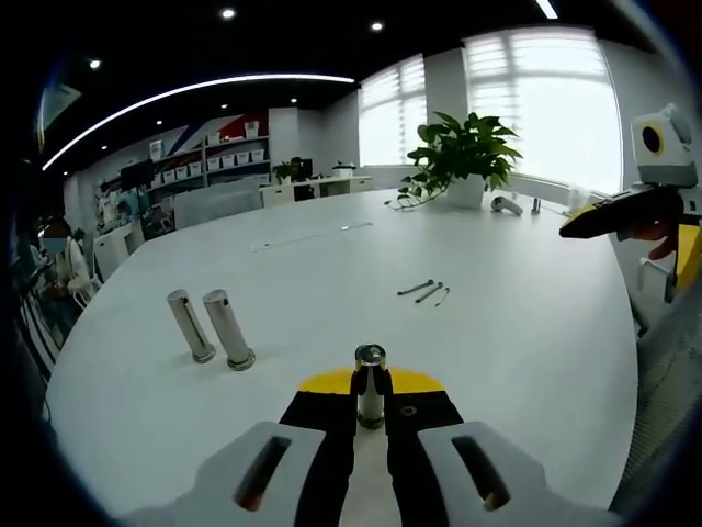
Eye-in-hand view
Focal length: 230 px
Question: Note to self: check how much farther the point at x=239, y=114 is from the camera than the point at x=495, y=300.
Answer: Roughly 372.3 centimetres.

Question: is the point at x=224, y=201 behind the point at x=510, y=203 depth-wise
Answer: Yes

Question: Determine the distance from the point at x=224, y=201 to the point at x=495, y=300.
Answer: Looks like 106.6 centimetres.

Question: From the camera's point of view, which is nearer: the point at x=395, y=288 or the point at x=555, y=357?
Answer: I'd say the point at x=555, y=357.

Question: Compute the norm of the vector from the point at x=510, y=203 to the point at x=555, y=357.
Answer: About 72.8 centimetres.

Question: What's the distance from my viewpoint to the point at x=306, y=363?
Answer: It's about 16.6 centimetres away.

